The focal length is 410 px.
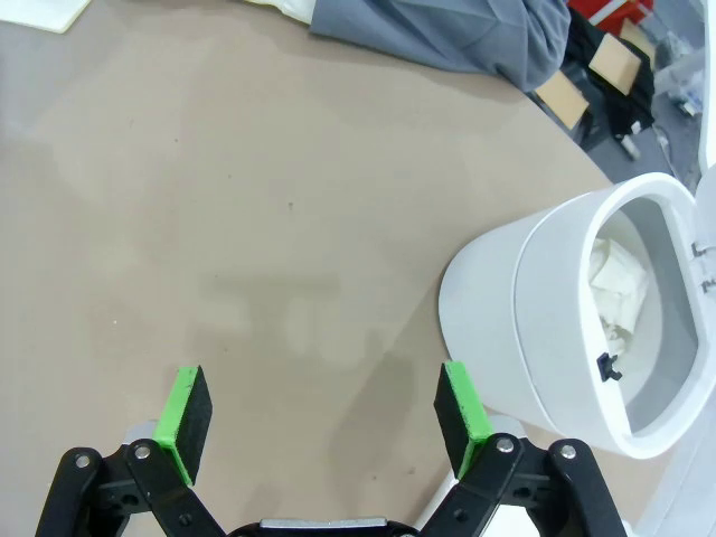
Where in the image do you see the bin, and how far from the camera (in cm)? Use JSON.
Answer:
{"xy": [492, 302], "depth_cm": 20.4}

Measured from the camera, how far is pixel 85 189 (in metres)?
0.221

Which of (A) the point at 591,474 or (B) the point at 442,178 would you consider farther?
(B) the point at 442,178

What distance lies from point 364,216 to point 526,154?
149 mm

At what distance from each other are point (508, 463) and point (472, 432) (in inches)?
0.63

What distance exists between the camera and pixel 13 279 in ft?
0.666

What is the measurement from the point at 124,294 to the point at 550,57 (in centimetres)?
35.9

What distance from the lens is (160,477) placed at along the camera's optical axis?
79 mm

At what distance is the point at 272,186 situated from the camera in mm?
250

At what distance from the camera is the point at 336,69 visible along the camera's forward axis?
0.268 meters

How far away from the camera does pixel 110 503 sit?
0.262 feet

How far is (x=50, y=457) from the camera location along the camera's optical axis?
0.650ft

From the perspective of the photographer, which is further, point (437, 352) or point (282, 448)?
point (437, 352)

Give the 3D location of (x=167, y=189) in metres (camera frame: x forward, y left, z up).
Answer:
(0.234, 0.122, 0.056)

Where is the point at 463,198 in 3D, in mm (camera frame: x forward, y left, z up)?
(281, -75, 56)

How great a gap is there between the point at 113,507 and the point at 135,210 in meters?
0.195

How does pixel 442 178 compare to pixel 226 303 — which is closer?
pixel 226 303

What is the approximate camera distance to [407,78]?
0.280 m
